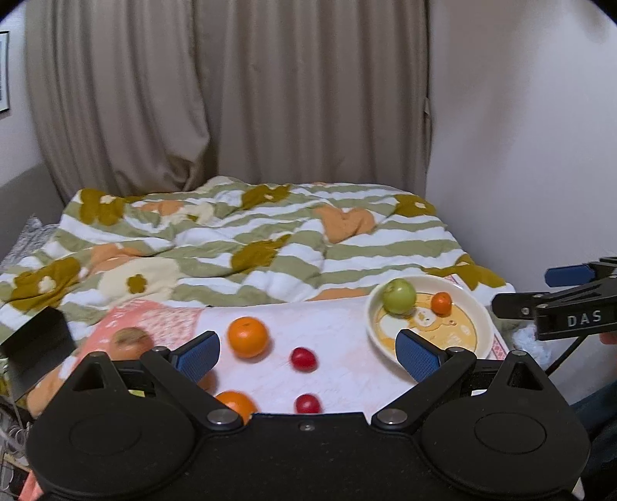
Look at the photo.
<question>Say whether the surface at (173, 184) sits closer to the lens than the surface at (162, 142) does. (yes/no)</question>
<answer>No.</answer>
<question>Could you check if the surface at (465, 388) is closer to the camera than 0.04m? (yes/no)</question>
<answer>No.</answer>
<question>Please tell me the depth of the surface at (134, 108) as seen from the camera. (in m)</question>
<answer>1.033m.</answer>
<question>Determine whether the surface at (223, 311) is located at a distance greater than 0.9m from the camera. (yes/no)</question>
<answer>No.</answer>
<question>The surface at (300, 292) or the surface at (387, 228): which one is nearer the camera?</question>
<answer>The surface at (300, 292).</answer>
